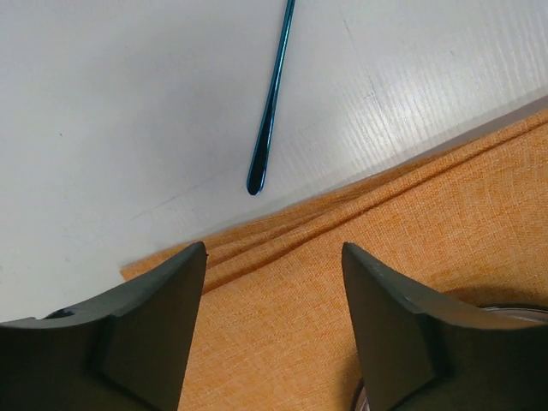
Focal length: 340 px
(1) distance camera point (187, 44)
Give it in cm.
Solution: around 20.8cm
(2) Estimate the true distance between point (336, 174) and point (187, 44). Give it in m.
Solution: around 0.125m
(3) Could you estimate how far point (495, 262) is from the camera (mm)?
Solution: around 228mm
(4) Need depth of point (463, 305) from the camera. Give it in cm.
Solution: around 8.1cm
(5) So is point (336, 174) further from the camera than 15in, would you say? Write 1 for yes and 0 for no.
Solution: 0
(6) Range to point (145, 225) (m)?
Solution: around 0.247m
